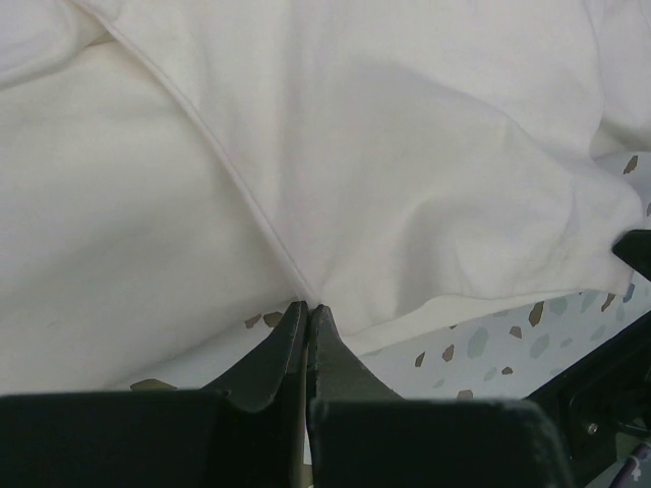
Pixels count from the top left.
straight-line distance the surface at [415, 328] to the surface at [76, 217] (m):
0.148
the surface at [480, 143] depth (m):
0.171
camera range to the surface at [337, 218] (m):
0.168
farther-by the surface at [617, 103] vs the surface at [189, 363] (m):
0.041
